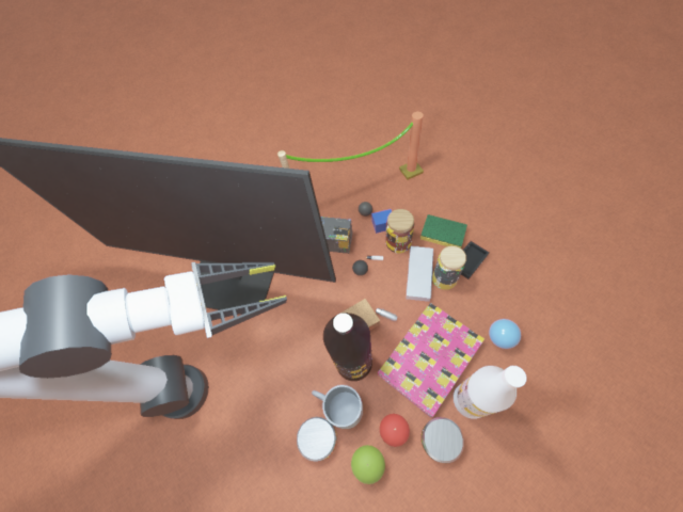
**Question:** What's the camera's distance to the can at x=316, y=438?
Options: 137 cm | 25 cm | 78 cm | 44 cm
**Answer:** 78 cm

**Question:** Can you tell if the jar at x=399, y=230 is more than 50 cm away from the camera?
Options: Yes | No
**Answer:** Yes

**Question:** Verify: the spot at pixel x=210, y=4 has smaller depth from the camera than the spot at pixel x=396, y=115.
Options: No | Yes
**Answer:** No

**Question:** Depth of the spot at pixel x=433, y=228 from the viewer?
Options: 36 cm | 22 cm | 60 cm | 100 cm
**Answer:** 100 cm

**Question:** How far does the spot at pixel x=417, y=280 lie from the point of view of this shot?
Options: 48 cm | 94 cm
**Answer:** 94 cm

**Question:** Which of the spot at pixel x=4, y=484 and the spot at pixel x=211, y=98 is at the greater distance from the camera?
Options: the spot at pixel x=4, y=484 | the spot at pixel x=211, y=98
**Answer:** the spot at pixel x=211, y=98

